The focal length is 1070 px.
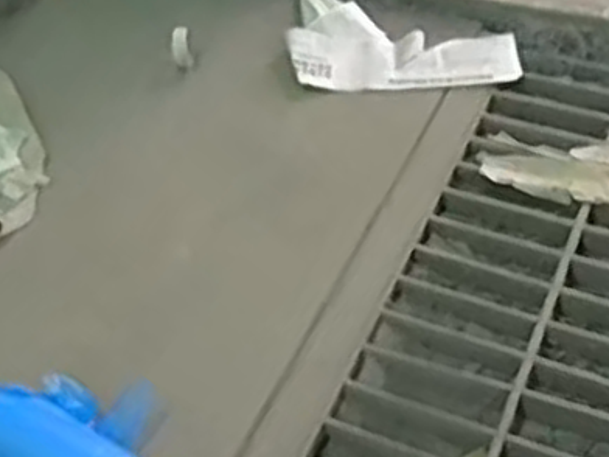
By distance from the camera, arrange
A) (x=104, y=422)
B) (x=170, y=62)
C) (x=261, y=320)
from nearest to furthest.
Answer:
(x=104, y=422), (x=261, y=320), (x=170, y=62)

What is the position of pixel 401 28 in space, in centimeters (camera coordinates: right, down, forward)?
(10.4, -21.4, 114.0)

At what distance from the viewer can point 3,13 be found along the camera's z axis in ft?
4.015

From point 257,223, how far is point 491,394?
26.4cm

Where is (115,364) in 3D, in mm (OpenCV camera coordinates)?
(-153, 110, 873)

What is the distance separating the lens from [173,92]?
3.576 ft

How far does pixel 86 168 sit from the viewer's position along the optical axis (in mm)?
1019

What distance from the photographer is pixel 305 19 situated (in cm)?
114.8

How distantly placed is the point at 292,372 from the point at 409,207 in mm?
208

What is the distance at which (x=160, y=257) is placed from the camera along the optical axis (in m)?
0.945

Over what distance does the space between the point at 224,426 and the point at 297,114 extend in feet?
1.183

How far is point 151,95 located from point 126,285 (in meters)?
0.245

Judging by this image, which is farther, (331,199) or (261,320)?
(331,199)

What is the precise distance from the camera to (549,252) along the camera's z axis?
0.934 meters

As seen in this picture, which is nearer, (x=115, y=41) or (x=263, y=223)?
(x=263, y=223)

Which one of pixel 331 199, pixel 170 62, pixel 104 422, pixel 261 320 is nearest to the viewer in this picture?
pixel 104 422

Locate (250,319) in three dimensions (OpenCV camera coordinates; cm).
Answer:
(-4.4, 7.5, 89.2)

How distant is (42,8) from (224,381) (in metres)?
0.576

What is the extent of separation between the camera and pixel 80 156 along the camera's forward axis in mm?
1032

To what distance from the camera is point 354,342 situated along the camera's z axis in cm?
86.6

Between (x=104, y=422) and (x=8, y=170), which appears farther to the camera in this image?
(x=8, y=170)

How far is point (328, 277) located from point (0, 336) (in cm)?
27.8

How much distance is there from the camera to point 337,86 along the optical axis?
1.085 meters
